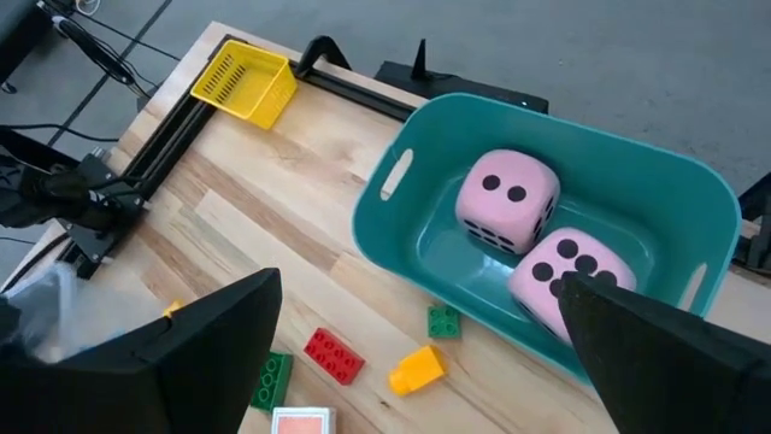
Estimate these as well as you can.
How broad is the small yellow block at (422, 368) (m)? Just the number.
0.031
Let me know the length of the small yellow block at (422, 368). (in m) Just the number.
0.060
